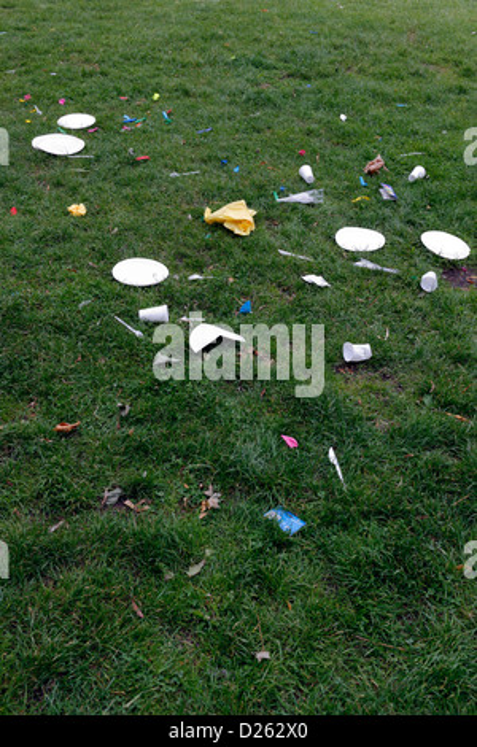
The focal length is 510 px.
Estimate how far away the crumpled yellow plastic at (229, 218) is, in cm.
368.6
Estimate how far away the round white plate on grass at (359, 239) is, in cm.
363.1
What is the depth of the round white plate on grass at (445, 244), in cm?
360.2
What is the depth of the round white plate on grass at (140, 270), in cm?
323.0
